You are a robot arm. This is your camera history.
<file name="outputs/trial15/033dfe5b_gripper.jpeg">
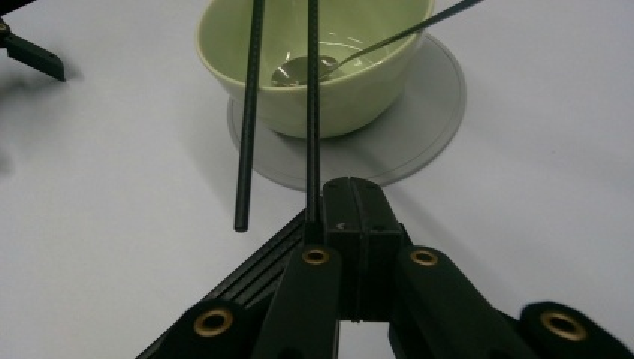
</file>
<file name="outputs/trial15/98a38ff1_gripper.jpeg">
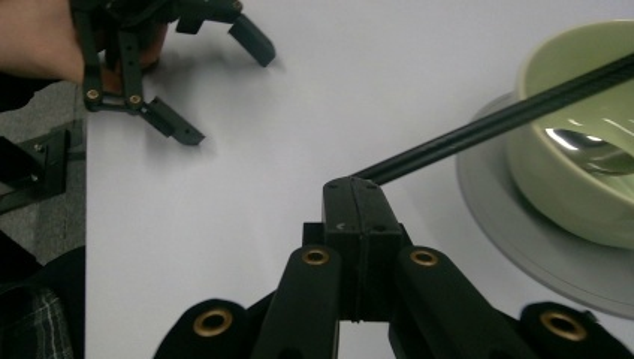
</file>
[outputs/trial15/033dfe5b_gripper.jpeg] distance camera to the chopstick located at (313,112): 12.4 centimeters
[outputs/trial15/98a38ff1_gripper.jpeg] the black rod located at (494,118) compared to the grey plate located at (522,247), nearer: The black rod
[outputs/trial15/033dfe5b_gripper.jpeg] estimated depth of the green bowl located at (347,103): 14.9 centimeters
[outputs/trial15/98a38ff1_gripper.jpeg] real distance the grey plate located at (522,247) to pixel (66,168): 120.2 centimeters
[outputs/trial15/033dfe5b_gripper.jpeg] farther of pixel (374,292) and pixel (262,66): Pixel (262,66)
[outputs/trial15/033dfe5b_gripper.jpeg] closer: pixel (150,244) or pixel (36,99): Pixel (150,244)
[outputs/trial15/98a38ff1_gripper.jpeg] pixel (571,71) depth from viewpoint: 18.4 centimeters
